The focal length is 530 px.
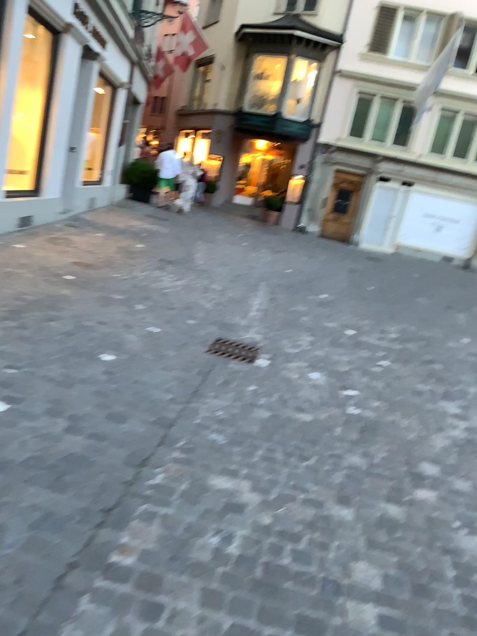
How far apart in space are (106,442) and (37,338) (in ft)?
4.14

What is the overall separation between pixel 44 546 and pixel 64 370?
4.61ft

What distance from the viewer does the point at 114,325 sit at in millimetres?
3939

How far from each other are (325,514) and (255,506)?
30cm

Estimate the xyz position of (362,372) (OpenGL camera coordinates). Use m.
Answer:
(0.99, -0.49, -4.15)

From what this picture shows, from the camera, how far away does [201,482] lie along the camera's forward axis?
2256 millimetres

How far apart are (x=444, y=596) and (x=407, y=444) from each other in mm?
1208

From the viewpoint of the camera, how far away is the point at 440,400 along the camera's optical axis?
373 centimetres

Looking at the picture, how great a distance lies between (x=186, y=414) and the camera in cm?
285

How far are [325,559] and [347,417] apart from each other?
1384 mm

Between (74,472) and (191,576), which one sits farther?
(74,472)

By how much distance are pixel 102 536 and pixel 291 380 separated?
209 cm

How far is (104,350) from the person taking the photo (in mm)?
3422

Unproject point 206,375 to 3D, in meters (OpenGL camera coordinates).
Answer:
(-0.21, -0.42, -3.45)

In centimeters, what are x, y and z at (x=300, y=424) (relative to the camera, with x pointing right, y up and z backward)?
(36, -65, -300)

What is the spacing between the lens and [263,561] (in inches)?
72.3

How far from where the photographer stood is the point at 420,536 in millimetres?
2146

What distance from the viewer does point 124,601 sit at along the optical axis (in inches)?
61.8

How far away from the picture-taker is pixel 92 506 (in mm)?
1942
